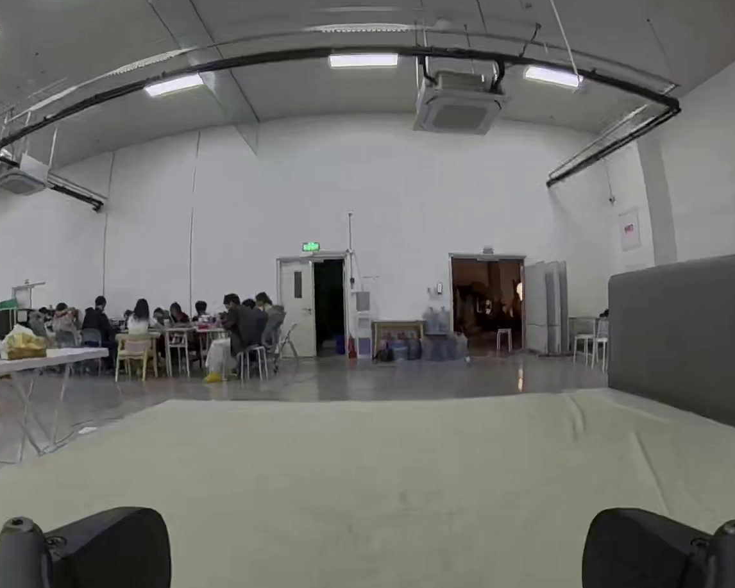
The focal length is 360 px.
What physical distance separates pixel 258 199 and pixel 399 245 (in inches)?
121.29

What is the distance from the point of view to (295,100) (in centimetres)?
684.6

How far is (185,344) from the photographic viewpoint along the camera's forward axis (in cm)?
489.1

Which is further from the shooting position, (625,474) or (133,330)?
(133,330)

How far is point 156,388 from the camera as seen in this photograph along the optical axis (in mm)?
4098

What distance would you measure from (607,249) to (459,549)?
882.1cm

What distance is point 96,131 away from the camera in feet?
20.94

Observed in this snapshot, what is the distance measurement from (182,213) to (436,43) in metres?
6.02

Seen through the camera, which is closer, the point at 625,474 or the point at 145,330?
the point at 625,474

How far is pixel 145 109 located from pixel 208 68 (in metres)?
4.15

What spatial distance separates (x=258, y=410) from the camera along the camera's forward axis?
1.28m

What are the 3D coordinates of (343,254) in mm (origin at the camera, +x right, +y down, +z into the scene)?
(-478, -784, 7252)

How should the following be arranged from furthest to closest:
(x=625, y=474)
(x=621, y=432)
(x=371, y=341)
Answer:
1. (x=371, y=341)
2. (x=621, y=432)
3. (x=625, y=474)

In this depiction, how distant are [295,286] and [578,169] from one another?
614.0 cm

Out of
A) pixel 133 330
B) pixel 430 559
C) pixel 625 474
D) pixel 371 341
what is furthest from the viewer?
pixel 371 341

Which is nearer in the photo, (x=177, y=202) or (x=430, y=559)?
(x=430, y=559)

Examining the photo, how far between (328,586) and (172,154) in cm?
910.1

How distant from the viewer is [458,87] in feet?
12.00

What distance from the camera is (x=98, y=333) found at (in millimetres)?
4662

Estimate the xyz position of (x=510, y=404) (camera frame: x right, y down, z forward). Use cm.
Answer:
(52.6, 39.6, 122.6)

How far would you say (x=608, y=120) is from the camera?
6.77 metres

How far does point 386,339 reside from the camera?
6.75 metres

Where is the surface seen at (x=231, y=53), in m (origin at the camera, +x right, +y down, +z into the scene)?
(-2.209, -4.017, 4.977)
